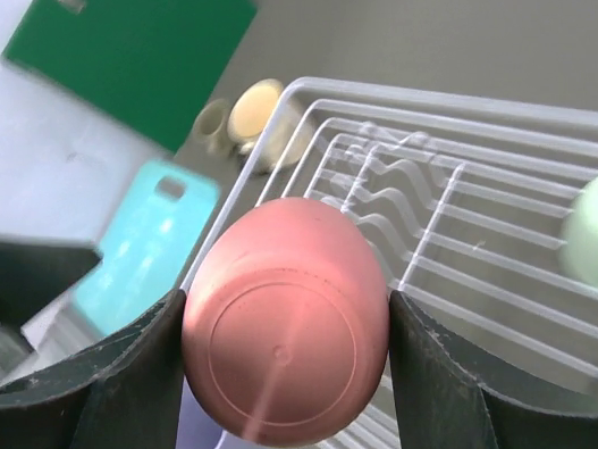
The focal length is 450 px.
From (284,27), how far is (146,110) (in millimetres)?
267

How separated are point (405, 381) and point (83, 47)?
2.333 ft

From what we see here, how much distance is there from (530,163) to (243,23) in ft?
1.890

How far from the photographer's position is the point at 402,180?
0.513 m

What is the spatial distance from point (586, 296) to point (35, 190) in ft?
2.594

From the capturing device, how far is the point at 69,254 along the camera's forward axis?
247 millimetres

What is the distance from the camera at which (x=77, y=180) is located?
79.1 cm

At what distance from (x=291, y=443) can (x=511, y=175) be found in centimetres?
40.7

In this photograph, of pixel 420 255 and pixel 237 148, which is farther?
pixel 237 148

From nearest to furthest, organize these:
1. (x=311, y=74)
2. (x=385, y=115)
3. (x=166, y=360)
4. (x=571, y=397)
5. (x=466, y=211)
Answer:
(x=571, y=397) → (x=166, y=360) → (x=466, y=211) → (x=385, y=115) → (x=311, y=74)

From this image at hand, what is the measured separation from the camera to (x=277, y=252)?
11.2cm

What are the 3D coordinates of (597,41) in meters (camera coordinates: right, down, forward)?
(0.303, -0.185, 0.449)

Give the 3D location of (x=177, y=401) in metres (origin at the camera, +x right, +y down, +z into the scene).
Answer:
(-0.032, 0.047, 0.116)

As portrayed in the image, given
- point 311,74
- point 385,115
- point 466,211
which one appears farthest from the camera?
point 311,74

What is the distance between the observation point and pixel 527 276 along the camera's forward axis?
0.400 m

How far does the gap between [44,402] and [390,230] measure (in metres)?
0.458

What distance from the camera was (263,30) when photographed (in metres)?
0.782

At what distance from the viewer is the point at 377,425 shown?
1.389 feet

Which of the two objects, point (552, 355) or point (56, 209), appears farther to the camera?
point (56, 209)

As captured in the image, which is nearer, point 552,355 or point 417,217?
point 552,355

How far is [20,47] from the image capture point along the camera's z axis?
2.018 feet

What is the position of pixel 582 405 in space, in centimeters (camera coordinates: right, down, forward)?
(3.9, 2.5, 6.0)

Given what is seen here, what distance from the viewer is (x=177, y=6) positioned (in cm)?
72.7
